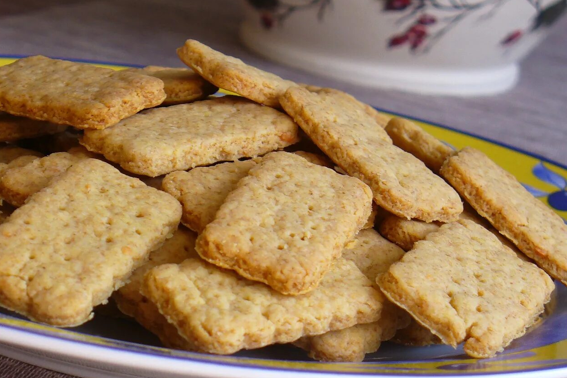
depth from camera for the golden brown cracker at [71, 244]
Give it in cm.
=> 29.1 cm.
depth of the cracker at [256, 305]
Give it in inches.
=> 11.1 in.
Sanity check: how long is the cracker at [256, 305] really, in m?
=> 0.059 m.
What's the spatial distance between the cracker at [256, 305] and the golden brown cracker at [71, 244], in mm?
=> 49 mm.
